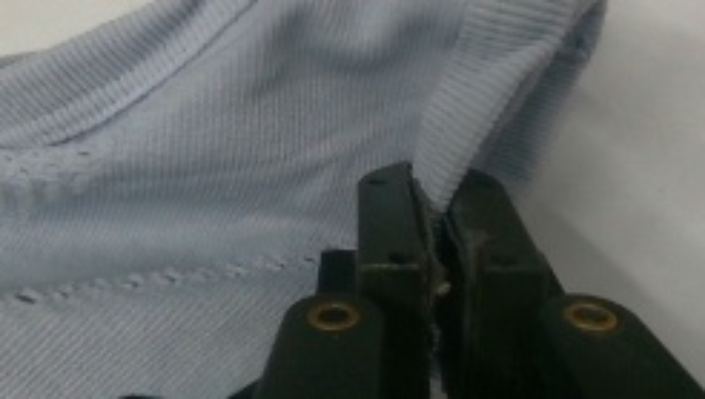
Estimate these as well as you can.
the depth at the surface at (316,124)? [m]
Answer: 0.107 m
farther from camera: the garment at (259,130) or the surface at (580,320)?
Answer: The garment at (259,130)
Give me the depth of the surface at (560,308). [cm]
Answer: 7.3 cm
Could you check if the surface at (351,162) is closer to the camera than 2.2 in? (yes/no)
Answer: No
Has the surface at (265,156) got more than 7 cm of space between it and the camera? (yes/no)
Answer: Yes
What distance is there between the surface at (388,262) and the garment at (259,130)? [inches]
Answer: 1.4 in
